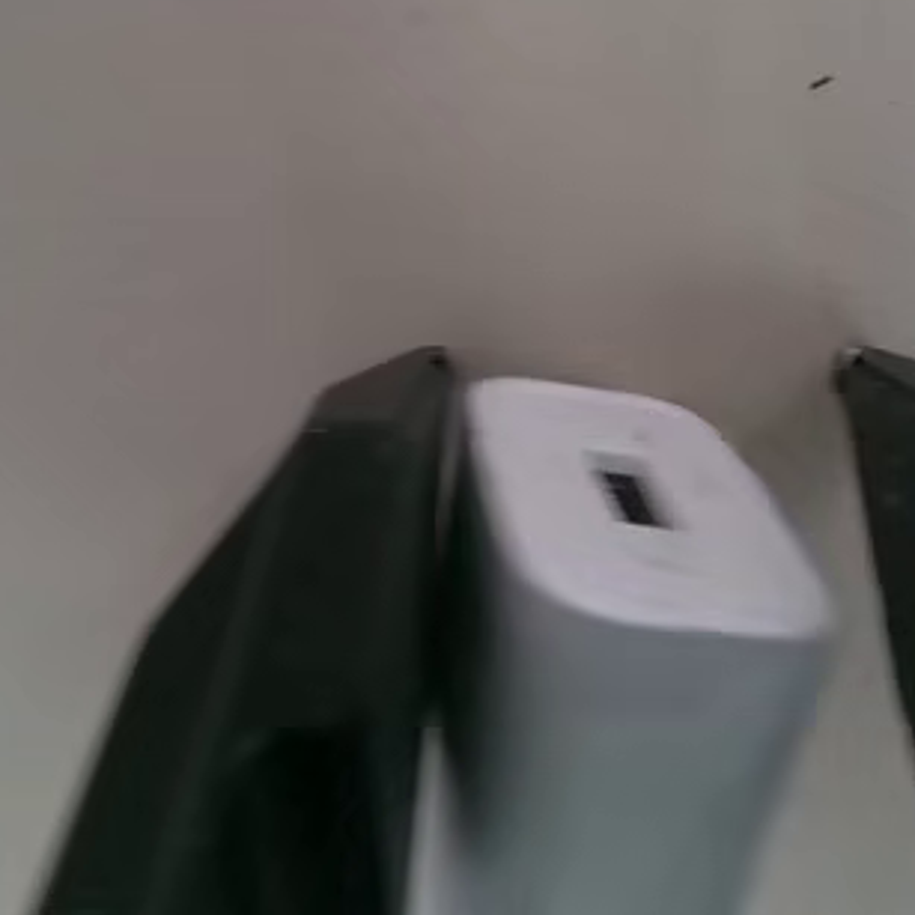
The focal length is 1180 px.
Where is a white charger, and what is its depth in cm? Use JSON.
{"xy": [621, 657], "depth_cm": 7.6}
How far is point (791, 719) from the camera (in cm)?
8.0
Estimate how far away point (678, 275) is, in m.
0.107
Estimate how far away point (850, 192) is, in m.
0.104
